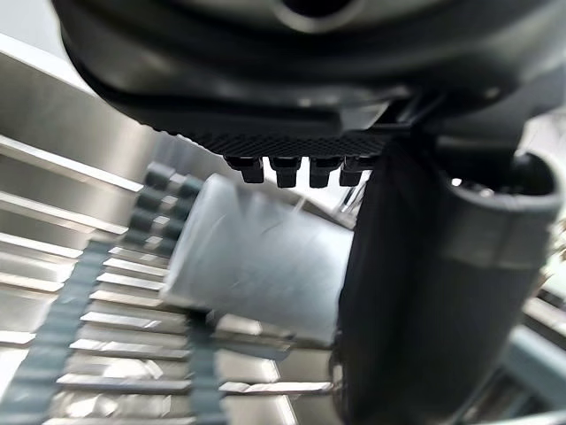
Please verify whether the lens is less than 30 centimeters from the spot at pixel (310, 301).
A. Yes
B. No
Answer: A
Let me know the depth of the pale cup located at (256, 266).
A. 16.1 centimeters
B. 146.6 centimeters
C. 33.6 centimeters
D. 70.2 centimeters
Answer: A
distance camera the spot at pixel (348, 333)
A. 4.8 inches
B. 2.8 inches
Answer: B
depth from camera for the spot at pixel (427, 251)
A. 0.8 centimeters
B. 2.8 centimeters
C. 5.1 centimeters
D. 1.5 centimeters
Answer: C
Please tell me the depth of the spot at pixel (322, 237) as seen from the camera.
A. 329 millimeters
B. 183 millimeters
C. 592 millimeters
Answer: B
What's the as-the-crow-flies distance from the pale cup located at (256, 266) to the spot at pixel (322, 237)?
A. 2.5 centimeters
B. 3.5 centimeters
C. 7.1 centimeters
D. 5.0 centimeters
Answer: D
